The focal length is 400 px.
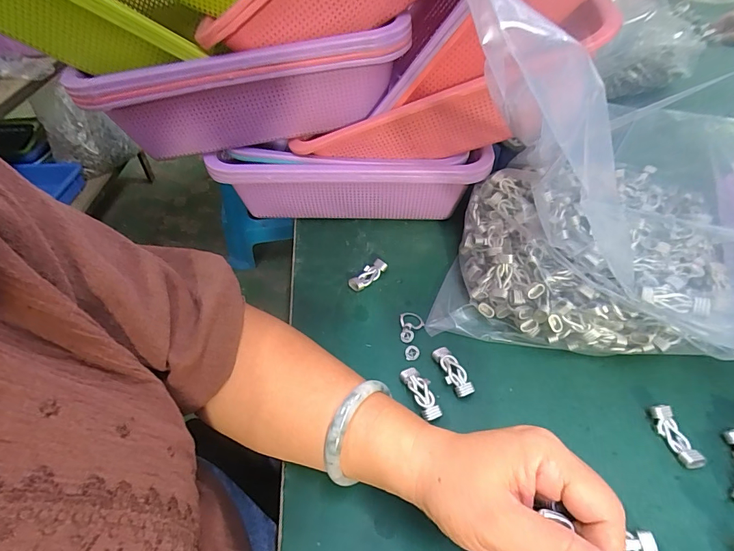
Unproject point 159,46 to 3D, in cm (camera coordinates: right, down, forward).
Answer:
(-16.3, -18.0, 31.0)

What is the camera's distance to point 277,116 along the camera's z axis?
375 millimetres

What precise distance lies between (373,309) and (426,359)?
0.073 meters

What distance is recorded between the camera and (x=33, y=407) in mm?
153

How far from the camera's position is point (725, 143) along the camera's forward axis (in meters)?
0.372

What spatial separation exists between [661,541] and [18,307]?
37.8 centimetres

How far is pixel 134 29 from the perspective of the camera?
0.297m

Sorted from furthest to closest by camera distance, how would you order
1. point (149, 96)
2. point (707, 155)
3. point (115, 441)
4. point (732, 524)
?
point (707, 155) > point (149, 96) > point (732, 524) > point (115, 441)

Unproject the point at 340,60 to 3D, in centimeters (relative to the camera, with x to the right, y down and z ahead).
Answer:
(-2.2, -17.7, 32.5)

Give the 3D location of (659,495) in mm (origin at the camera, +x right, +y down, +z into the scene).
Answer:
(203, 152, 274)

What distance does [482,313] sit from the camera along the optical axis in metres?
0.369

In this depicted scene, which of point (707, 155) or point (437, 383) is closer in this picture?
point (437, 383)

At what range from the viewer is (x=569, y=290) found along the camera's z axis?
343mm

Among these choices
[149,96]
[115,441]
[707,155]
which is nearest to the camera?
[115,441]

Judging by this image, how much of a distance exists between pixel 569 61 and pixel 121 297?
0.751 feet

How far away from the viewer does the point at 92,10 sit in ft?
0.935

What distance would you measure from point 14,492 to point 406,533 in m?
0.213

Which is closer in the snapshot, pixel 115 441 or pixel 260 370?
pixel 115 441

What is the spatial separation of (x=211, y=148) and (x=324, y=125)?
0.116 meters

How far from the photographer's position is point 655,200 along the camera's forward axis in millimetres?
412

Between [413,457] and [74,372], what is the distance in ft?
0.575

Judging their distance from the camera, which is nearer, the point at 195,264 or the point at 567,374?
the point at 195,264

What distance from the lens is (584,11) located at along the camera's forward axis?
1.122 ft
